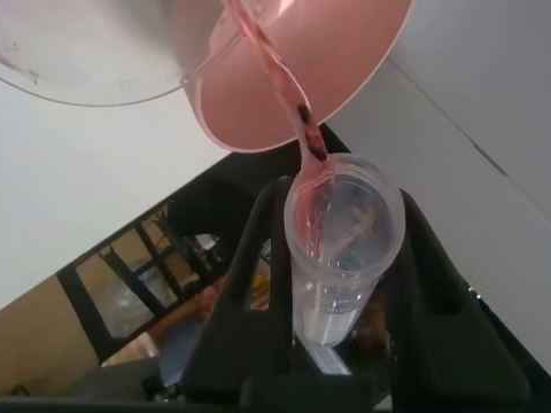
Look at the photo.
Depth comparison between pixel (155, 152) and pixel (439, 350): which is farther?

Pixel (155, 152).

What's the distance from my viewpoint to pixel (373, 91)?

Approximately 49.4 centimetres.

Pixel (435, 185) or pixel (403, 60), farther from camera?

Pixel (435, 185).

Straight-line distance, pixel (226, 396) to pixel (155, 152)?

Approximately 27.4 centimetres.

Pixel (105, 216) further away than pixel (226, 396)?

Yes.

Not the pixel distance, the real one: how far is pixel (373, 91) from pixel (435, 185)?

Approximately 15.4 centimetres.

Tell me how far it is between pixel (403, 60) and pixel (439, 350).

Approximately 39.0 centimetres.

